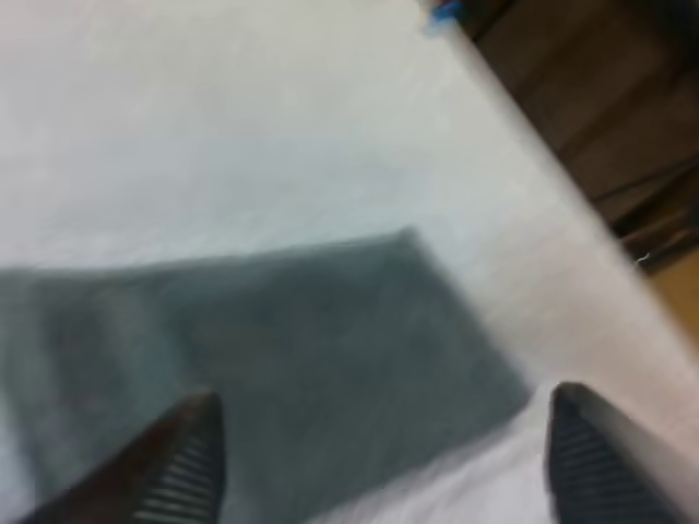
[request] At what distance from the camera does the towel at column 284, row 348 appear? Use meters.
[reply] Roughly 0.348 meters.
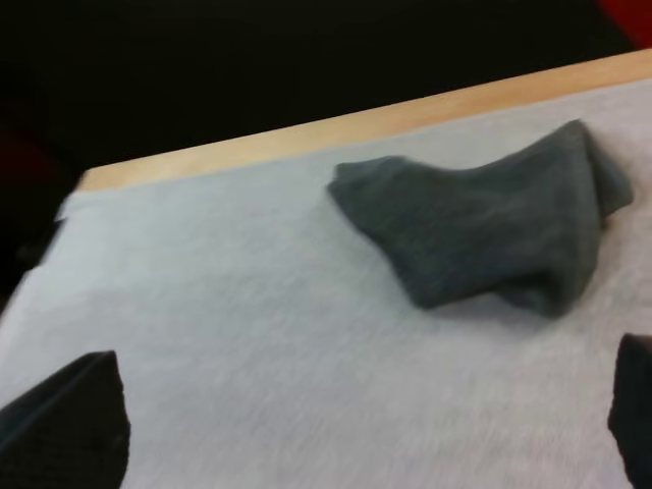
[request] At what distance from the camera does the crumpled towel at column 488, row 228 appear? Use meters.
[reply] Roughly 0.398 meters.
